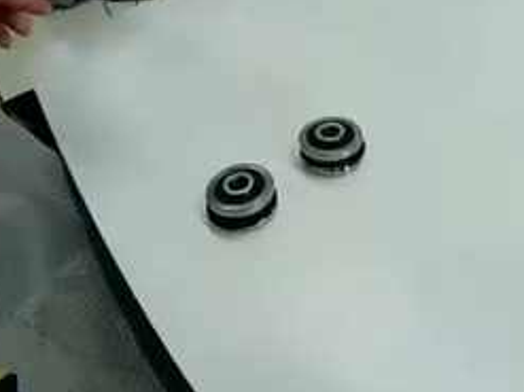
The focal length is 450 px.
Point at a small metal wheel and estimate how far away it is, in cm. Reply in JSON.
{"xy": [240, 196], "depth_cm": 26.4}
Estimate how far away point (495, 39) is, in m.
0.390
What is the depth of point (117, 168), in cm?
33.9
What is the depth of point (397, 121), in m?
0.319
